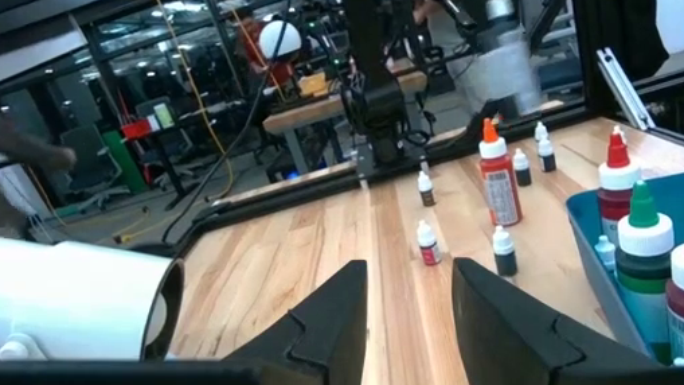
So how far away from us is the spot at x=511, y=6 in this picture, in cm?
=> About 32.5 centimetres.
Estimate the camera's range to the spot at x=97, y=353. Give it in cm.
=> About 34.1 centimetres.
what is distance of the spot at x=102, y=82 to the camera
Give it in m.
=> About 4.031 metres.
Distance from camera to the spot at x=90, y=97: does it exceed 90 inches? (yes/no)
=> Yes.
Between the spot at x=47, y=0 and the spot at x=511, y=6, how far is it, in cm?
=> About 463.9 centimetres.
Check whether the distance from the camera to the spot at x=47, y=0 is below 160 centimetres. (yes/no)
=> No.
